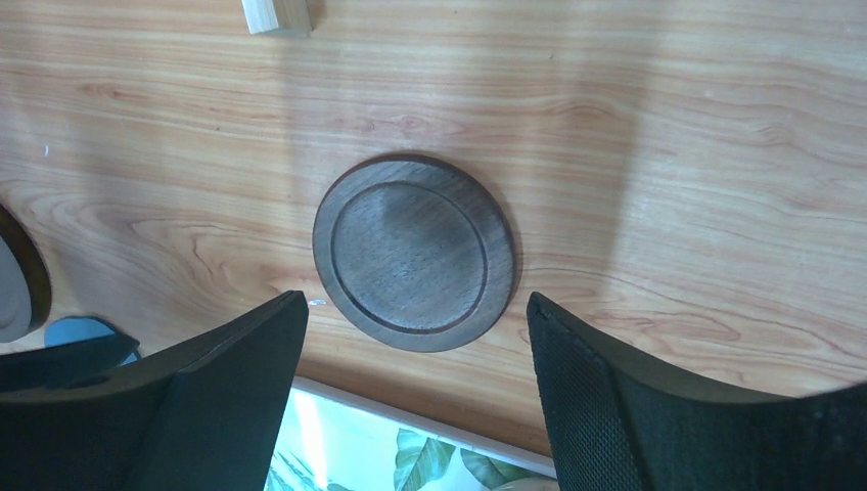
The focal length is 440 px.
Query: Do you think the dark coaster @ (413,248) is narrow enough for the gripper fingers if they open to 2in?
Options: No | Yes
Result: No
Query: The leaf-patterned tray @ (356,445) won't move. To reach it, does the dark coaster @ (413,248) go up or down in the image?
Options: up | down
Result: down
